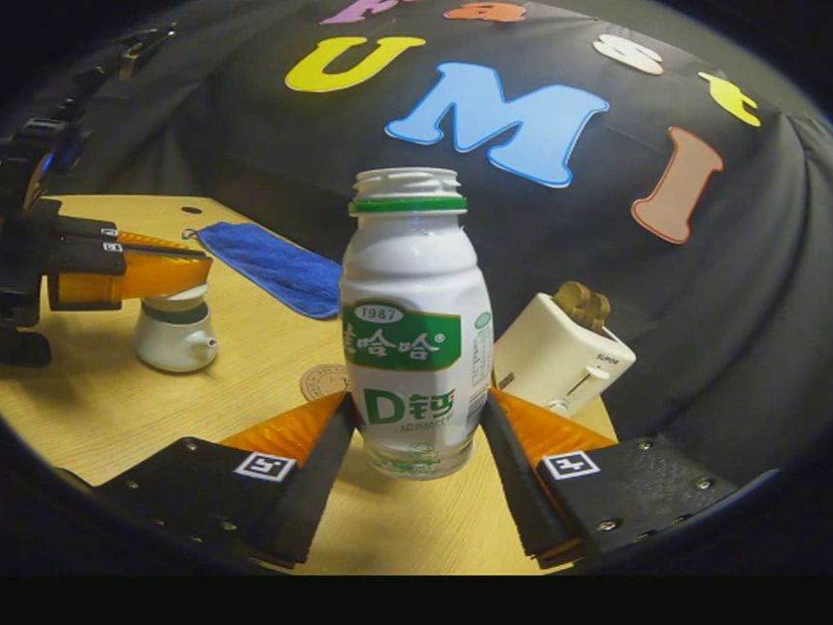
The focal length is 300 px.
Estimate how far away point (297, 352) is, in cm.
31.6
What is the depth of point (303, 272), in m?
0.46
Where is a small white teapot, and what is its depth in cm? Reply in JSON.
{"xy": [173, 339], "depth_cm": 18.1}
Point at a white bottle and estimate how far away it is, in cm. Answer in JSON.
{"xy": [412, 314], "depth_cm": 9.5}
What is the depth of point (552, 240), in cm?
45.1
